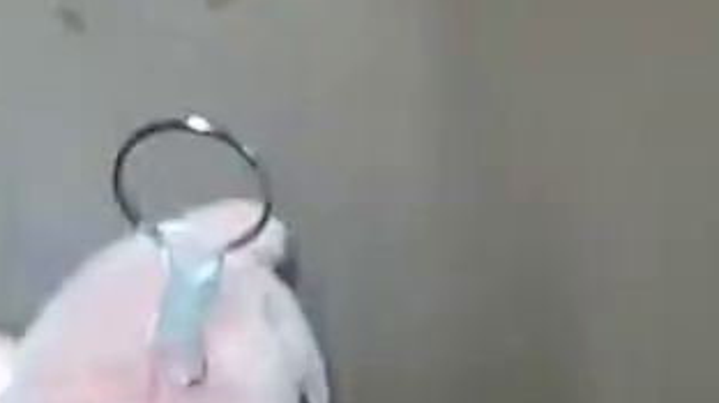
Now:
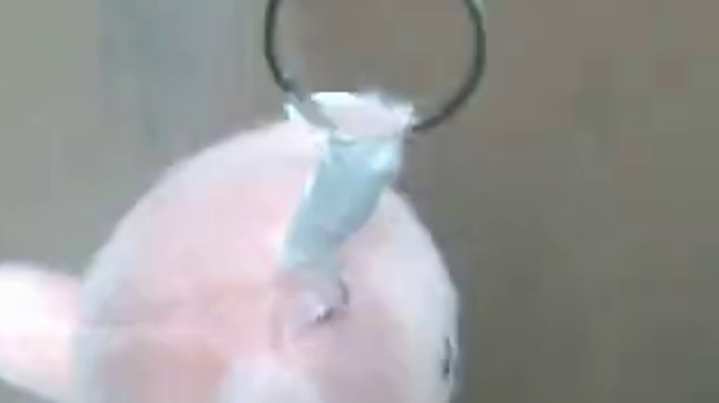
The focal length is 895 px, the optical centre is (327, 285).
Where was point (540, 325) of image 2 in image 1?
[660, 86]
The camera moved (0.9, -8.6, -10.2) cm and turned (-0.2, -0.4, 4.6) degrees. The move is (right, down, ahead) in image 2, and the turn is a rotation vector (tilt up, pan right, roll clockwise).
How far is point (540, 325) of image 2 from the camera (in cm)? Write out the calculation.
In image 1: (660, 86)
Lens distortion: small
With the camera's turn undone = (660, 86) rotated by (0.2, 0.4, -4.6) degrees = (650, 56)
Disparity in y = 56 - 325 = -269 px
Pixels from centre = 56 - 285 = -229 px
Depth = (focal length × move down - pixels from centre × move ahead) / disparity = (895 × (-8.6) - (-229) × (-10.2)) / (-269) = (-7697 - 2335.8) / (-269) = -10032.8 / (-269) = 37.3 cm
